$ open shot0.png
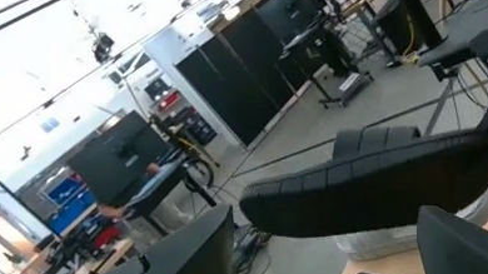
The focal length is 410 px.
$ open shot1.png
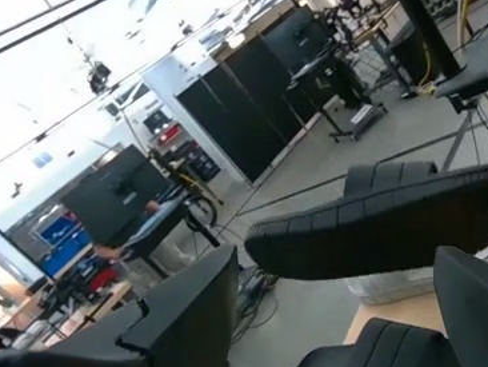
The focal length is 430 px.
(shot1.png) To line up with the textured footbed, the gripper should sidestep right.
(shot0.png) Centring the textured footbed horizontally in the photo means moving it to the left.
